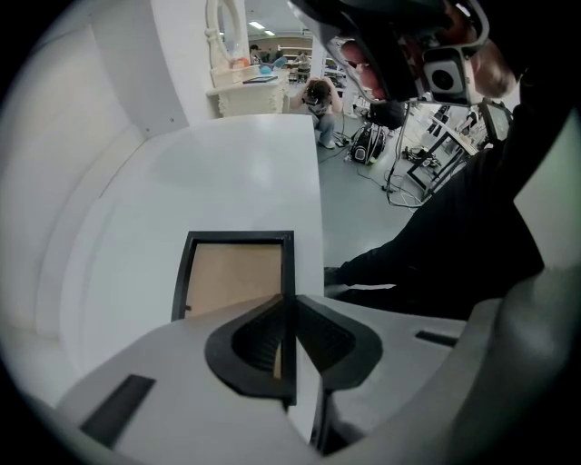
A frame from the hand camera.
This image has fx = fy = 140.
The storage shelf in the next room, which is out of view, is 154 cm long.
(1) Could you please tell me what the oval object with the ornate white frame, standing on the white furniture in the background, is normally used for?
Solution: It looks like a vanity mirror, which is normally used for seeing one's reflection while grooming.
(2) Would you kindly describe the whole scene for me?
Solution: A gripper with dark fingertips is reaching over a white surface, where a black-framed rectangular item with a brown interior lies. A person in dark clothing stands to the right, with handheld equipment visible above. In the background, someone is crouching near a white dresser in a room with cables and other equipment on the floor.
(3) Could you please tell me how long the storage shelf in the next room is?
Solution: 154 cm.
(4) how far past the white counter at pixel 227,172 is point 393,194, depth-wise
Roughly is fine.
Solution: approx. 1038 millimeters
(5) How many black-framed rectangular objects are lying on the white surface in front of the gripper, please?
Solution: Just one.
